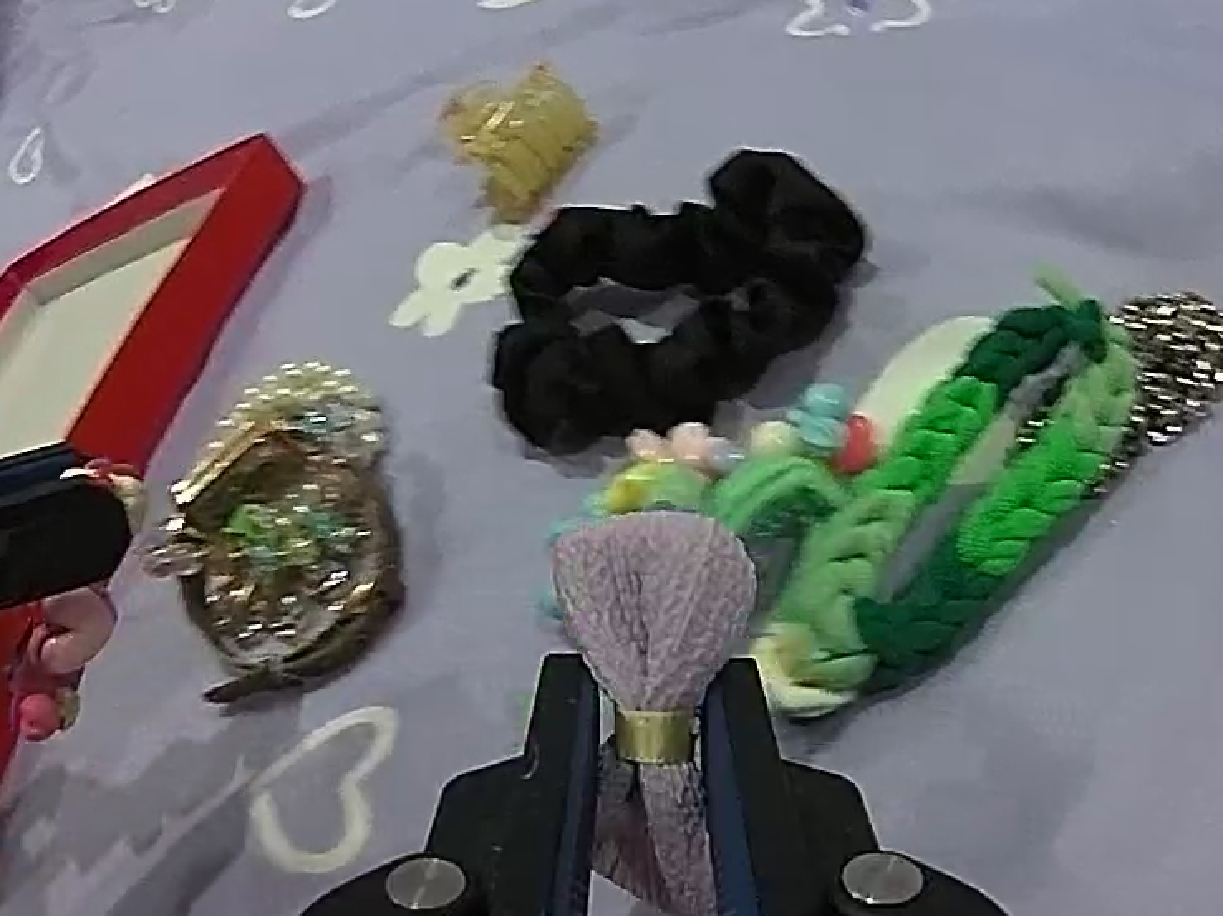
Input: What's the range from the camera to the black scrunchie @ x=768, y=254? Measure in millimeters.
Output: Depth: 205mm.
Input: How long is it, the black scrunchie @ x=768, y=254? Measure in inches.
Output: It comes to about 3.4in.
